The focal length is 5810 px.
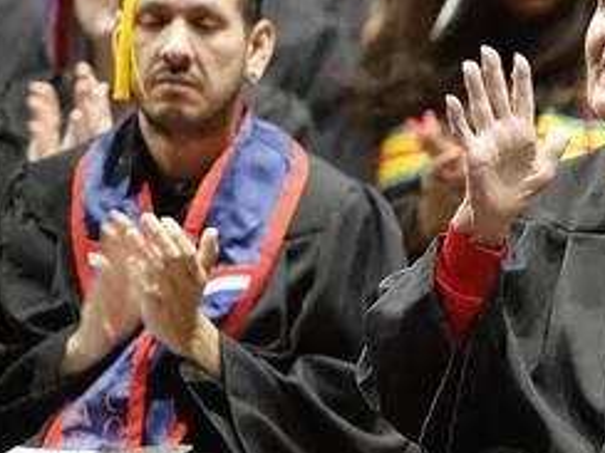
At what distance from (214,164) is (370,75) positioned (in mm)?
2050

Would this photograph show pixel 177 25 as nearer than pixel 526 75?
No

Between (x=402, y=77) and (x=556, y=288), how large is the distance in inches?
139

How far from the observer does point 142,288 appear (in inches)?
434

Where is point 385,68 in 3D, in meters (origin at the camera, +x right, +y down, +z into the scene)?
(0.20, -0.38, 13.76)

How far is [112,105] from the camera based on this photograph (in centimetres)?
1343

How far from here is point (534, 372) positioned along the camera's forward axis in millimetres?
9844

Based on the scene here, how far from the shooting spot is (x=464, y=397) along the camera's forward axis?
31.9 ft

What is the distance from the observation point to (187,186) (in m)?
11.9

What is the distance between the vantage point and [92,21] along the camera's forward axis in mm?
13995

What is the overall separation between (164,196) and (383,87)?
1842 mm

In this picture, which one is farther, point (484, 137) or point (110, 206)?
point (110, 206)

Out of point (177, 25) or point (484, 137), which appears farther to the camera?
point (177, 25)

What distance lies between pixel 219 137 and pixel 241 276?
41cm

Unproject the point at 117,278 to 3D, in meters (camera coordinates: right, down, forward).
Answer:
(-0.36, 0.10, 11.29)

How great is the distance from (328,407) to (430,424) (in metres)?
1.64

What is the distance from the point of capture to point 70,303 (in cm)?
1177

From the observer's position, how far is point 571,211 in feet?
33.4

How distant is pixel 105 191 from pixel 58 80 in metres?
2.06

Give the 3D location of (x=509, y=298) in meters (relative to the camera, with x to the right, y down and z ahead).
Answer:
(0.36, 0.12, 9.98)

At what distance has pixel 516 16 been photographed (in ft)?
43.0
